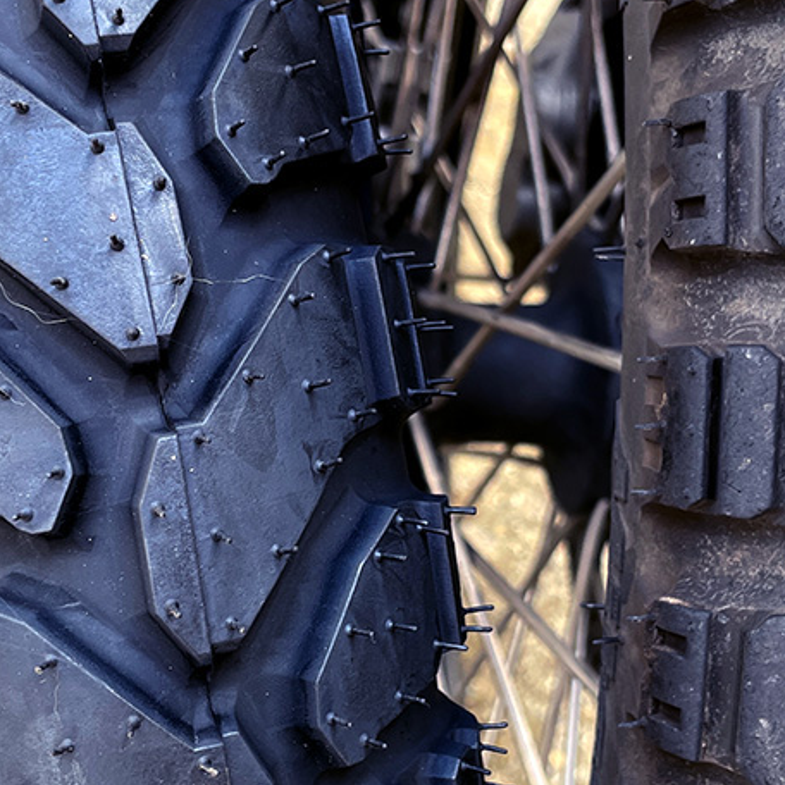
The estimated length of the knobby tread block near (271, 446) is 7 cm.
The width across the knobby tread block near (271, 446) works out to 4 cm.
Looking through the camera, the knobby tread block near (271, 446) is about 26 cm away.
